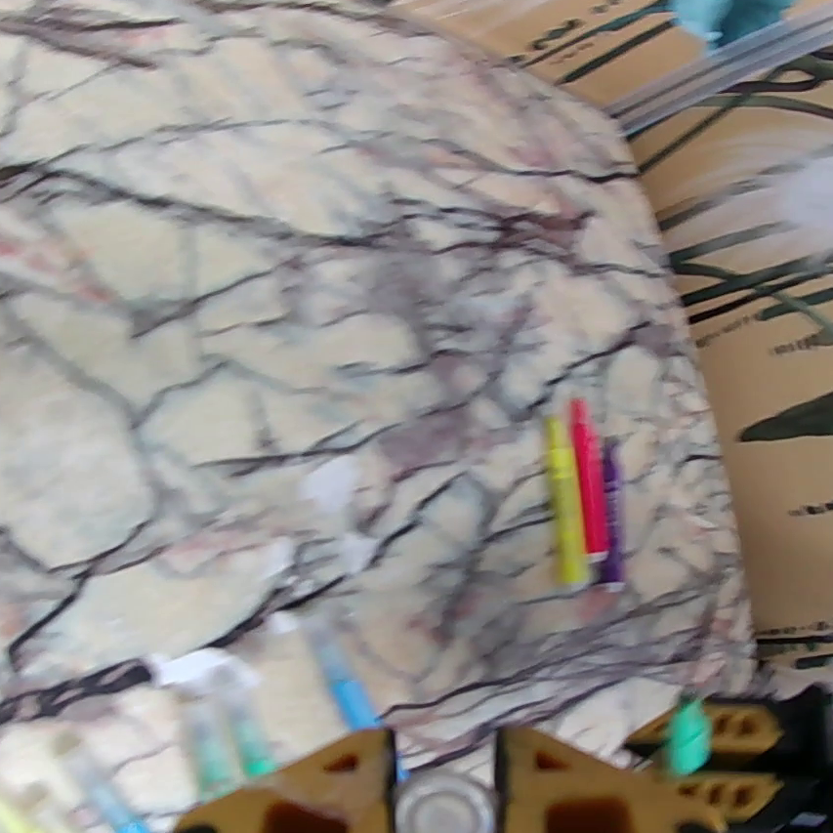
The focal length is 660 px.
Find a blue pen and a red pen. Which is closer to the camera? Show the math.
Blue pen: pixel (125, 823), depth ~ 19.6 cm
Red pen: pixel (585, 441), depth ~ 46.9 cm
Depths: 19.6 < 46.9
Closer: blue pen
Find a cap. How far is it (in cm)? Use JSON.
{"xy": [446, 813], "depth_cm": 6.7}
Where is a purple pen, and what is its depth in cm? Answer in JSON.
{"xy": [611, 570], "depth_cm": 46.1}
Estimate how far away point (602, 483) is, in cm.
48.8
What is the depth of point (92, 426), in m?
0.242
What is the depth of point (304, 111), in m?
0.363
